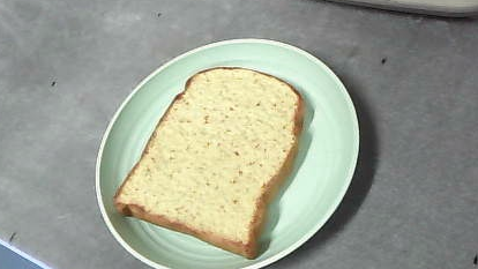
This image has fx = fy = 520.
Please work out how wide the plate is. Answer in centimetres.
It measures about 19.6 cm.
Depth reading at the plate? Answer in centimetres.
It's about 36.5 cm away.
How far is it from the bread @ (214, 164) over to the plate @ (314, 189)? Answer in centimetres.
The distance is about 7.4 cm.
